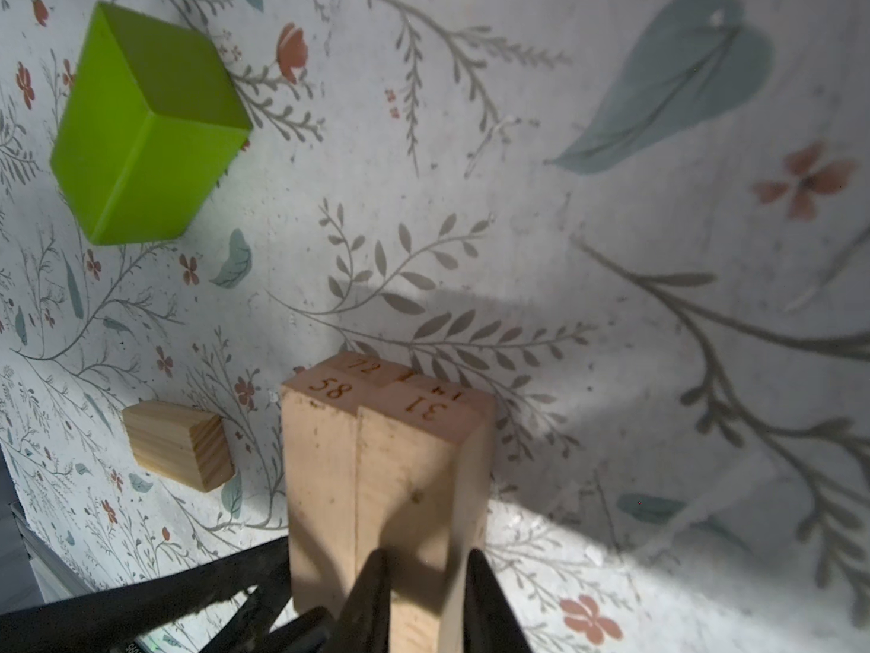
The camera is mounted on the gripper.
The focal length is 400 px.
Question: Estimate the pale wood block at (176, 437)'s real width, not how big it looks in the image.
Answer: It measures about 3.2 cm.

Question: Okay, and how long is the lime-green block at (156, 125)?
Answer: I make the lime-green block at (156, 125) about 6.5 cm.

